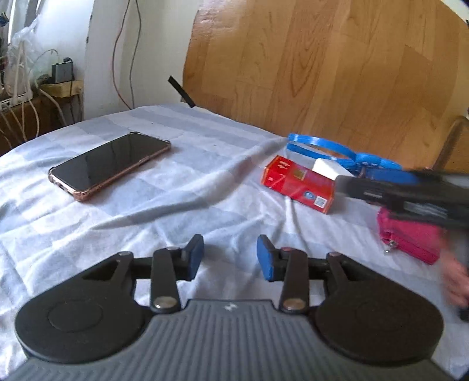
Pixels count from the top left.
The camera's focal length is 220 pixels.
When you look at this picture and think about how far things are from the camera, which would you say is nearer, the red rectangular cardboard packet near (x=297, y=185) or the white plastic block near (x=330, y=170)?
The red rectangular cardboard packet

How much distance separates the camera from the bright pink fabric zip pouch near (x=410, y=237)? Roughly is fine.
Approximately 19 centimeters

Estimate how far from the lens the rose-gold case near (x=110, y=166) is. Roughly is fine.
Approximately 22 centimeters

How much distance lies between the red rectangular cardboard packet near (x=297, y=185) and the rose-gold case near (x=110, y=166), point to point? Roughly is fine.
Approximately 21 centimeters

